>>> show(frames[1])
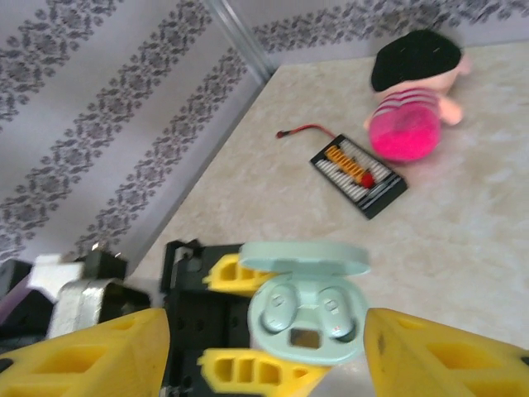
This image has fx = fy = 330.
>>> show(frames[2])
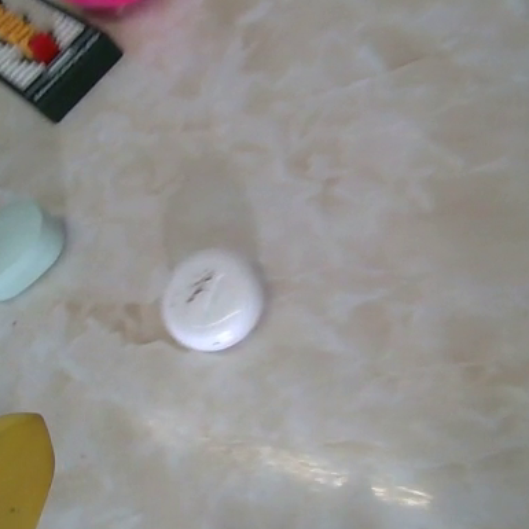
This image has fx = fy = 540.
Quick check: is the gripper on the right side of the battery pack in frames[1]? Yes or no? no
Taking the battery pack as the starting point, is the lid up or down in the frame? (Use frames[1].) down
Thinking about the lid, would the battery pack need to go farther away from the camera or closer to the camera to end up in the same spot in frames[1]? closer
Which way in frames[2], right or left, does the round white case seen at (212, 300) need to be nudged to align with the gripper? right
